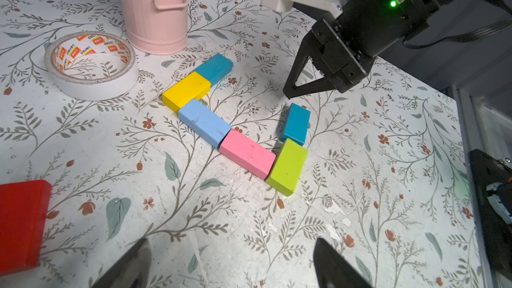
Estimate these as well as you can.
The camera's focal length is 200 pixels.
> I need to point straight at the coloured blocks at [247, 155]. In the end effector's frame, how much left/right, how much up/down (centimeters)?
right by 1.8 cm; down by 2.8 cm
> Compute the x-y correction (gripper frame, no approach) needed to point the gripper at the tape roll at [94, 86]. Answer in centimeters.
left by 14.9 cm; up by 3.8 cm
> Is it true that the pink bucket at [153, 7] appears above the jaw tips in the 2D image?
yes
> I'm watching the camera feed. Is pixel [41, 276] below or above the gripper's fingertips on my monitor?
below
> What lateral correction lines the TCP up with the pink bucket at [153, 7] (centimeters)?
left by 9.6 cm
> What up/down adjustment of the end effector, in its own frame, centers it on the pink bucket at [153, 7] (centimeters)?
up by 11.3 cm
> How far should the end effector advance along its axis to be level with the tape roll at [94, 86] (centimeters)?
15.1 cm
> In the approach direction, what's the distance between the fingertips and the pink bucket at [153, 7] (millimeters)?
222 mm
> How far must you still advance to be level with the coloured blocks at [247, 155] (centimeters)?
12.6 cm
